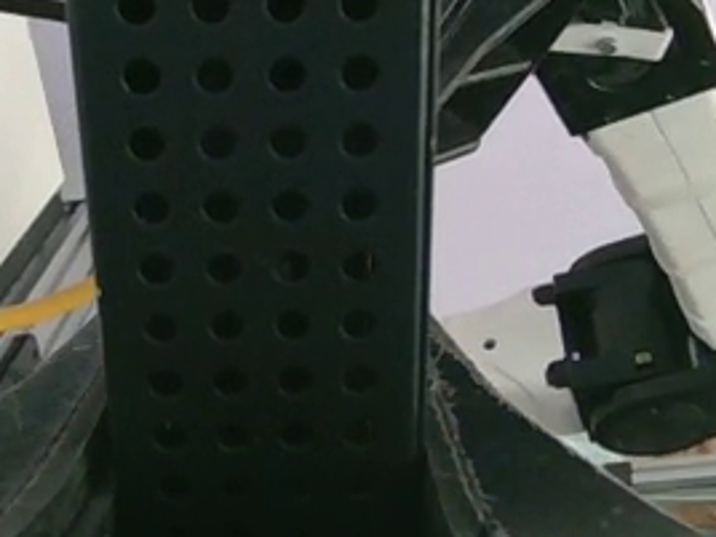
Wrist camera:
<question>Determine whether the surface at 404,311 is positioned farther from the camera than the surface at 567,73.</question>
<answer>no</answer>
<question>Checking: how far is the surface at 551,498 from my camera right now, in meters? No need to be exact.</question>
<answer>approximately 0.08 metres</answer>
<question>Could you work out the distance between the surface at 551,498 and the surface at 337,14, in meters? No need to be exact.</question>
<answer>approximately 0.04 metres</answer>
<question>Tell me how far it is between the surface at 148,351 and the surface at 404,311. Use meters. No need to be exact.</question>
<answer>approximately 0.02 metres</answer>
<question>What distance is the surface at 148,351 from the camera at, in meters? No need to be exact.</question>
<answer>approximately 0.09 metres</answer>
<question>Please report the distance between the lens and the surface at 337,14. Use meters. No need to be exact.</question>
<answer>approximately 0.08 metres</answer>
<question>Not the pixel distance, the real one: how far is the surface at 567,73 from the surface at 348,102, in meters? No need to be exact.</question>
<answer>approximately 0.31 metres</answer>
